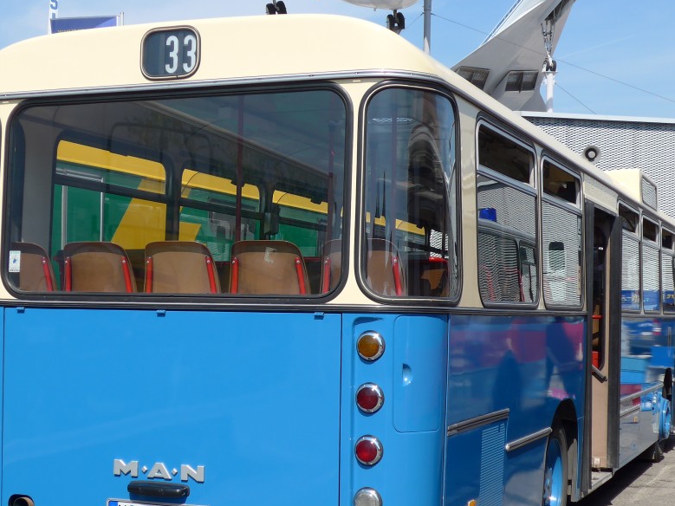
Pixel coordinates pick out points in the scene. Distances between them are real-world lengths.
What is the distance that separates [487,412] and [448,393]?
0.62m

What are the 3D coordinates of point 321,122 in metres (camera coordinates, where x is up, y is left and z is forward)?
(0.59, 0.07, 4.90)

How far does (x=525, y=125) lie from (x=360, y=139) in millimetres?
1952

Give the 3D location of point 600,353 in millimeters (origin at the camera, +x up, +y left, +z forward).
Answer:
(-814, -2140, 8776)

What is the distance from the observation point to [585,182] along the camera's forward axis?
7820 millimetres

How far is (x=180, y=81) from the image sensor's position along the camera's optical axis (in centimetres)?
516

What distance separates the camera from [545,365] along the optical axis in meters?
6.54

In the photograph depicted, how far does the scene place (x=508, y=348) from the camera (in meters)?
5.75

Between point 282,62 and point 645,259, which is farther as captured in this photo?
point 645,259

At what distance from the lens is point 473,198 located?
17.3 feet

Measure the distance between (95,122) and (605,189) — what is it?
4.56 m

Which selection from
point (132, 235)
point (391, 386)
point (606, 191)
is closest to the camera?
point (391, 386)

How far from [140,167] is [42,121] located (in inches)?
21.5

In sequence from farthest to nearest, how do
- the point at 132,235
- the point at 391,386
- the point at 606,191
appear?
1. the point at 606,191
2. the point at 132,235
3. the point at 391,386

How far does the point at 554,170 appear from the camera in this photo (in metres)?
6.96

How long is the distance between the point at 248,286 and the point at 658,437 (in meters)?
7.65

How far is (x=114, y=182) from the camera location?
18.4ft

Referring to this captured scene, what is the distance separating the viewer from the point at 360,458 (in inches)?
186

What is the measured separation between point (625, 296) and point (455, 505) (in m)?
4.47

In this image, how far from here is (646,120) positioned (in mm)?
36607

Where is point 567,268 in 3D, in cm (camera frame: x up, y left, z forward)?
(-10, -151, 710)

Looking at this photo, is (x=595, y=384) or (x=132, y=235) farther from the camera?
(x=595, y=384)

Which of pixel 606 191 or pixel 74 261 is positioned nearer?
pixel 74 261
